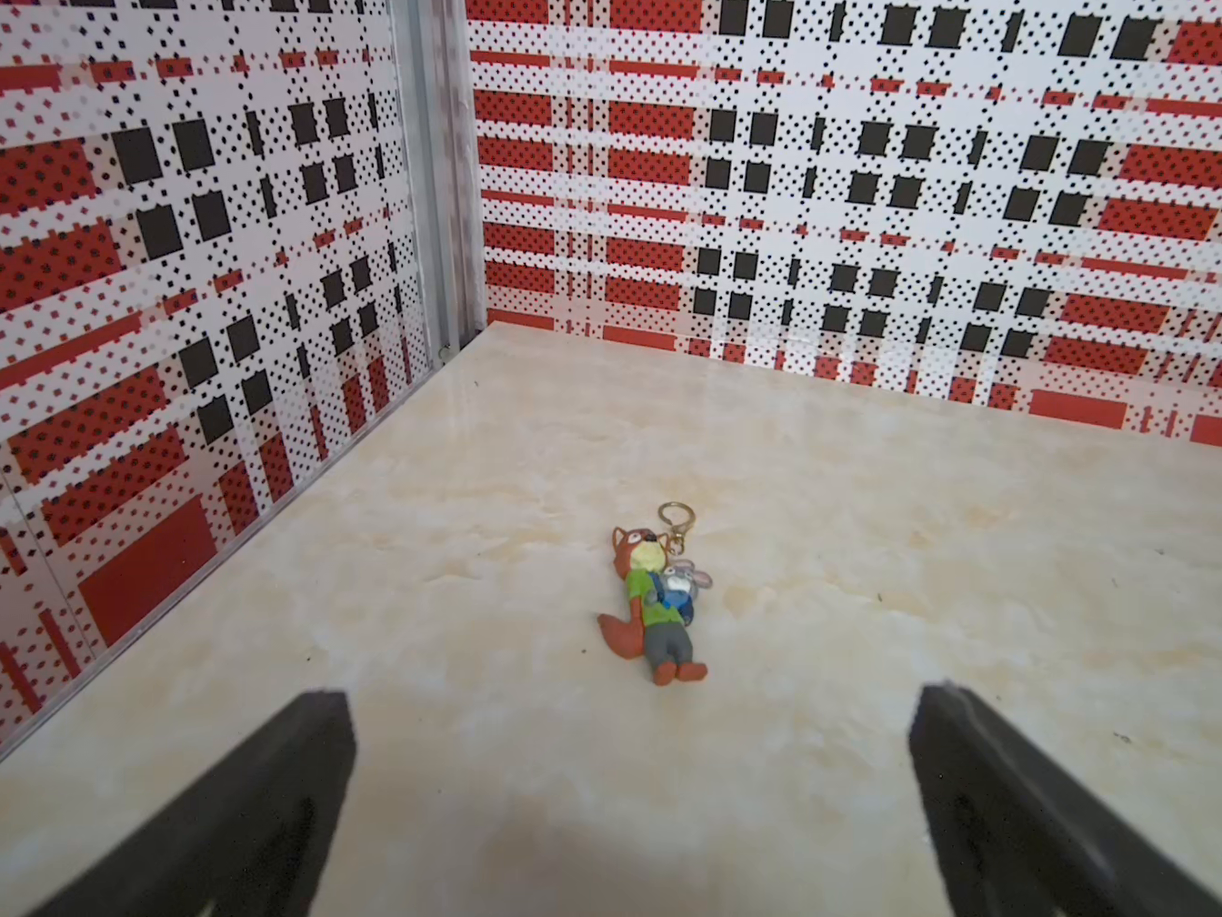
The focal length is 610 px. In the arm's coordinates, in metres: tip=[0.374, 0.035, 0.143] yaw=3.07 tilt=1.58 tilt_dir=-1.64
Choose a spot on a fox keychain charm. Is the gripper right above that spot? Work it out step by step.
Fox keychain charm: at (659, 575)
Where the gripper would land: below the picture
Gap right in the picture ≈ 0.020 m
Gap up in the picture ≈ 0.153 m
Picture right, in the arm's axes = (cos(yaw), sin(yaw)) = (cos(3.07), sin(3.07)) = (-0.997, 0.072)
Picture up, in the arm's axes = (-sin(yaw), cos(yaw)) = (-0.072, -0.997)
Move = gap right × picture right + gap up × picture up = 0.020 × (-0.997, 0.072) + 0.153 × (-0.072, -0.997) = (-0.031, -0.151) m
Target = tip + move = (0.374, 0.035) + (-0.031, -0.151) = (0.343, -0.116) m
Distance to move = √((-0.031)² + (-0.151)²) = 0.154 m
Lined up (within 0.02 m)? 0.154 ≥ 0.02, so no
